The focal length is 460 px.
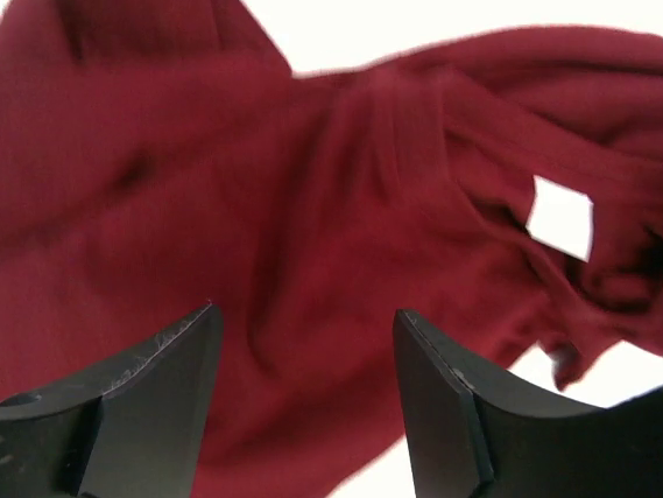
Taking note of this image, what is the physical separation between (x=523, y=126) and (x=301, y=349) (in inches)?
5.45

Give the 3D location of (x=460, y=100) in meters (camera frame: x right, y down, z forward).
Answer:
(0.053, -0.061, 0.191)

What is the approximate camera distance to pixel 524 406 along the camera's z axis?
69mm

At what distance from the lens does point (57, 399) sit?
0.236 feet

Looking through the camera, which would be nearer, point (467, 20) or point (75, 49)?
point (75, 49)

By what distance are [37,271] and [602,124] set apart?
25.1 centimetres

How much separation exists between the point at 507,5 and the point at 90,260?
0.679 ft

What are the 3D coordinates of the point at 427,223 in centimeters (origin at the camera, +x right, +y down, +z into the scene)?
(4.2, -1.1, 20.3)

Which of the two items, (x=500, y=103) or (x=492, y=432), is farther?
(x=500, y=103)

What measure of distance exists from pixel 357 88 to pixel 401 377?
114 millimetres

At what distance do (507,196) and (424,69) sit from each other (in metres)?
0.067

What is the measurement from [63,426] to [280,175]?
140mm

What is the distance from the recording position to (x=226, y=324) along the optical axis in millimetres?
193

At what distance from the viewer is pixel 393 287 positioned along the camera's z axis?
0.208 metres

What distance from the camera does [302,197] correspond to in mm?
190

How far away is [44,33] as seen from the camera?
152 millimetres

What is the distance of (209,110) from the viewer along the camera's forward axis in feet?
0.574

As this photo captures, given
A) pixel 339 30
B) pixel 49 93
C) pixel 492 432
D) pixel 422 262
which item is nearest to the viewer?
pixel 492 432

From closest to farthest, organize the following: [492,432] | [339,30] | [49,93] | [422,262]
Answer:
[492,432] < [49,93] < [339,30] < [422,262]

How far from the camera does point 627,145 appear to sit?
21.9cm

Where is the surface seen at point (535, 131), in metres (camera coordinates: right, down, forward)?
(0.090, -0.052, 0.204)

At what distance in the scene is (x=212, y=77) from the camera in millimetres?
171
